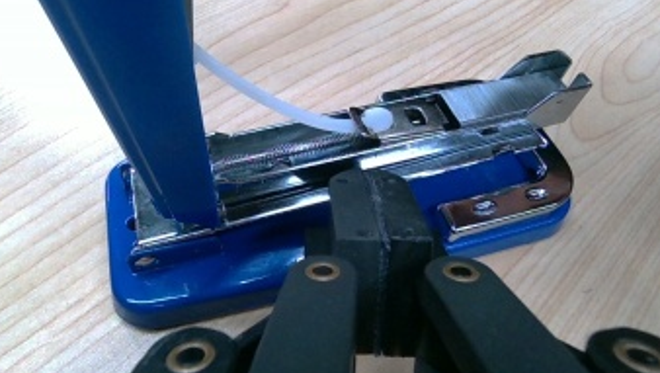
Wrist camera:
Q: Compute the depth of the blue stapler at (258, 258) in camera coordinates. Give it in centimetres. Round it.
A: About 10 cm from the camera.
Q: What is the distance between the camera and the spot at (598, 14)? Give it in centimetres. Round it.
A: 21 cm or so.
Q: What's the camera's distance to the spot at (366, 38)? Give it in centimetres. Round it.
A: It's roughly 18 cm from the lens.
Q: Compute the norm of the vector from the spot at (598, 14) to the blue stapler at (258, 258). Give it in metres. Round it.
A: Best guess: 0.21 m.
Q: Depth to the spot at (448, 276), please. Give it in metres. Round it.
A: It's roughly 0.07 m from the lens.
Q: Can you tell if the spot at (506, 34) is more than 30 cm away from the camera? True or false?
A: False
